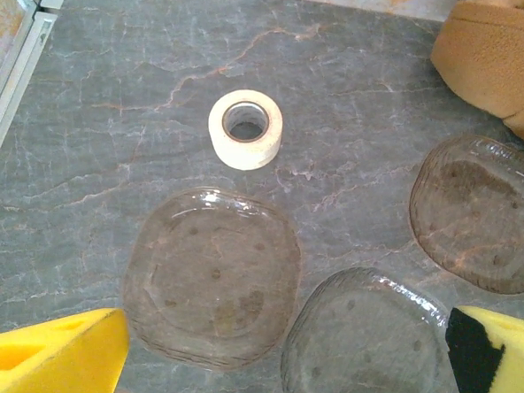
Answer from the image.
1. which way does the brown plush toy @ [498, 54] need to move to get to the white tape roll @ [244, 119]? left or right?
left
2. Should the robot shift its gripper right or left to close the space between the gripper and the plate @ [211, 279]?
left
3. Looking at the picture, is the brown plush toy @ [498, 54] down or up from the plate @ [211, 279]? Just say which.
up
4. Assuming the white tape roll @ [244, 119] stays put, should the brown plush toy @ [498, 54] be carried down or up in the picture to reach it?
down
